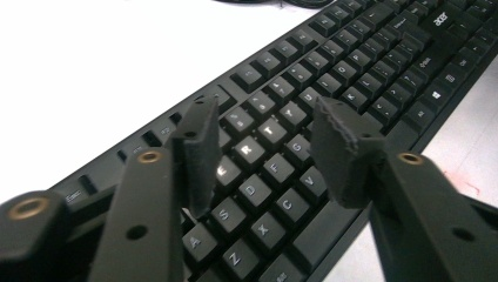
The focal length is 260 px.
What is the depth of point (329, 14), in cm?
20.8
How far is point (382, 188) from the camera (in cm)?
7.6
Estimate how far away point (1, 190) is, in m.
0.144
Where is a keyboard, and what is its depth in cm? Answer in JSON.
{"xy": [391, 55], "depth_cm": 19.2}
